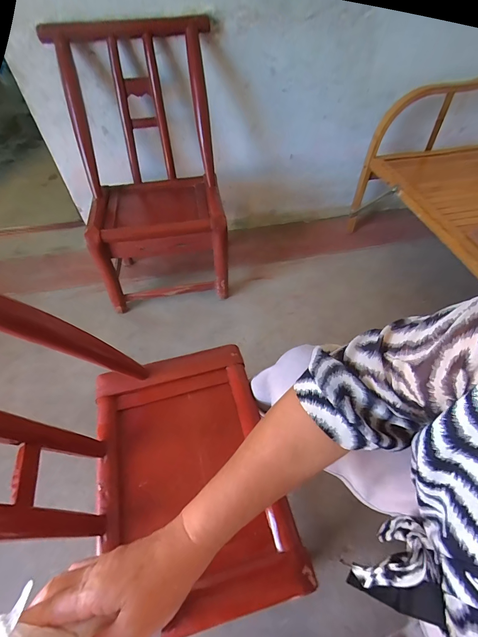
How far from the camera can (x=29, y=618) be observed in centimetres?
23.5

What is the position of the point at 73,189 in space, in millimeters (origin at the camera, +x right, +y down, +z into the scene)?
(-548, -428, 1024)

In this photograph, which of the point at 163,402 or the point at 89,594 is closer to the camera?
the point at 89,594

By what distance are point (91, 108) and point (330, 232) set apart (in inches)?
35.31

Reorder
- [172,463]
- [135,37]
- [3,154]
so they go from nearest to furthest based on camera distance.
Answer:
[172,463], [135,37], [3,154]

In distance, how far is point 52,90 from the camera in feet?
2.64

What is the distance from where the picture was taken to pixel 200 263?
113.5 cm

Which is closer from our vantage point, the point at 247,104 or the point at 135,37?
the point at 135,37

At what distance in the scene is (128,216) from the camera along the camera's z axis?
3.093 ft

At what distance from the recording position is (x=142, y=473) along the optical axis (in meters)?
0.45

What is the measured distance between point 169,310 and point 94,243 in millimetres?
309

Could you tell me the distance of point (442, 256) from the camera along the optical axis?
110.1 centimetres

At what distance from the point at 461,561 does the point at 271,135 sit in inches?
46.69

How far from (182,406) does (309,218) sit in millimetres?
1059

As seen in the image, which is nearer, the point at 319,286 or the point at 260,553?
the point at 260,553

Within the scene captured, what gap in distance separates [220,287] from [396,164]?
70.4 centimetres

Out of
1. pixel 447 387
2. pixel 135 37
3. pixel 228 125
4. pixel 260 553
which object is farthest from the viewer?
pixel 228 125

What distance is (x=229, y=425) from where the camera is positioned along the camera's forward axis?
50.5 centimetres

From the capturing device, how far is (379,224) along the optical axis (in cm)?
129.5

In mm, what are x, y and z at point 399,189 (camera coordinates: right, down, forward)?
(485, -391, 934)

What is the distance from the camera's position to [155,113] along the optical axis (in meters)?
0.84

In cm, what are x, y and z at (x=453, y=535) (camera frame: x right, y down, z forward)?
(15.8, 16.0, 22.8)

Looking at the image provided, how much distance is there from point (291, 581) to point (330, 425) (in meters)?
0.23
